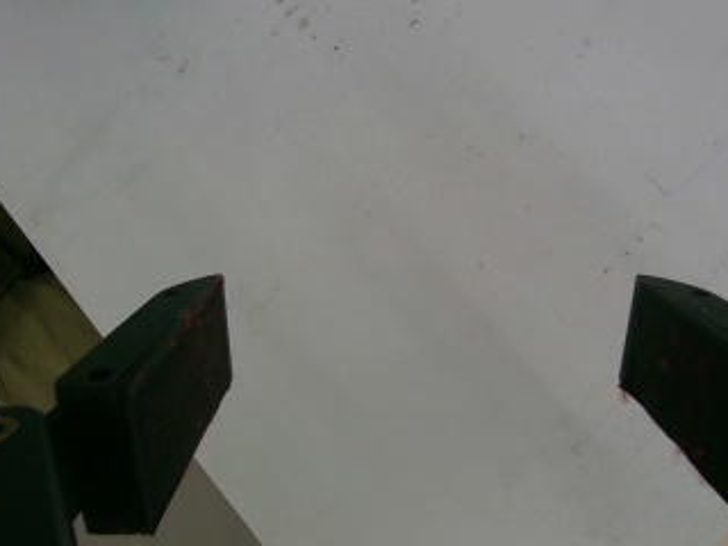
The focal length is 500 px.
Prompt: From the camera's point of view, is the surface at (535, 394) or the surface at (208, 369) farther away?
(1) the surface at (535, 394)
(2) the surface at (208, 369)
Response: 1

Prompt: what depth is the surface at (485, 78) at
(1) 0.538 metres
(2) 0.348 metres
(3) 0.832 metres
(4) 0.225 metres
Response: 4

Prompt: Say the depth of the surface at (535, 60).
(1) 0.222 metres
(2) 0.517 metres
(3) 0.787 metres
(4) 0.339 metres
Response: 1

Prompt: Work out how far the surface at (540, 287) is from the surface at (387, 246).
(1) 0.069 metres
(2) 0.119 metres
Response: 1

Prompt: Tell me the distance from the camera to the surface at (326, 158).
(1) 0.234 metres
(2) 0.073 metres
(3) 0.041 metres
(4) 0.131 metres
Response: 1

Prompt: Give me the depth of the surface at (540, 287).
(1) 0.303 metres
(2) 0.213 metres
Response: 2

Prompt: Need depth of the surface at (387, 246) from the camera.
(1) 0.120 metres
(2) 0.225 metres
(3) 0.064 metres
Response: 2

